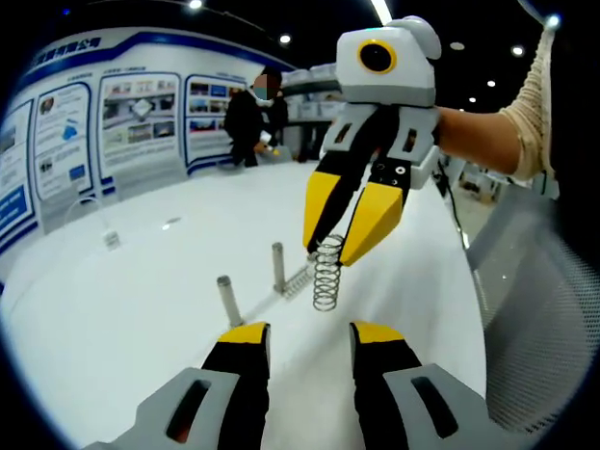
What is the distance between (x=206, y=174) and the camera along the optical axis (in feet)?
7.302

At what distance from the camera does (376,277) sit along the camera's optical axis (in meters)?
0.242

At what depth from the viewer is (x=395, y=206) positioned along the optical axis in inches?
3.80

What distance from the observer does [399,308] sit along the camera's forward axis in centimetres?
18.9

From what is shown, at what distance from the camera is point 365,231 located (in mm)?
97

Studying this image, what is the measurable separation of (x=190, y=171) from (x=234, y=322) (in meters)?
2.320

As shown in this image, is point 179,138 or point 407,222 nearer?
point 407,222

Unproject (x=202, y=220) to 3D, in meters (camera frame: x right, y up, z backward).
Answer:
(-0.221, 0.011, -0.428)

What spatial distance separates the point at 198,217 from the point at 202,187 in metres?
0.386

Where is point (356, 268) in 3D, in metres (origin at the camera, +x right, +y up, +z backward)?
(0.077, -0.059, -0.265)

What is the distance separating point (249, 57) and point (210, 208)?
2.885m

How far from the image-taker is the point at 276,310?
0.197 m

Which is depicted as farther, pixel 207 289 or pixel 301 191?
pixel 301 191

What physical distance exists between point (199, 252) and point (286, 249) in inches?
5.56

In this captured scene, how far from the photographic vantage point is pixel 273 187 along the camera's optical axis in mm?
720

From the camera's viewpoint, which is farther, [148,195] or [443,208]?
[148,195]

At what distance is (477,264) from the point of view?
239 millimetres
